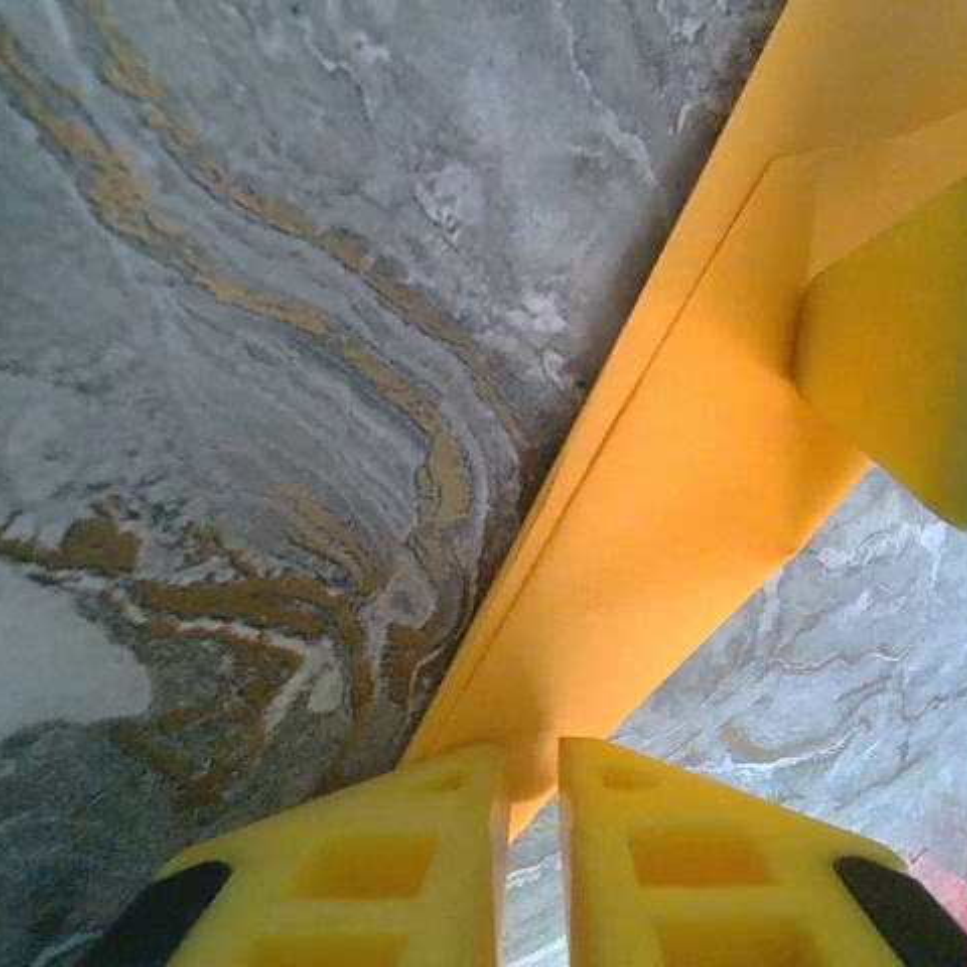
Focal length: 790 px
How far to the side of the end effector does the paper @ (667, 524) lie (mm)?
17 mm right.

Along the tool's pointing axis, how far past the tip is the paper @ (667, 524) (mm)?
18 mm.

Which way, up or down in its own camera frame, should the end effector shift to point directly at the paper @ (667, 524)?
Up.

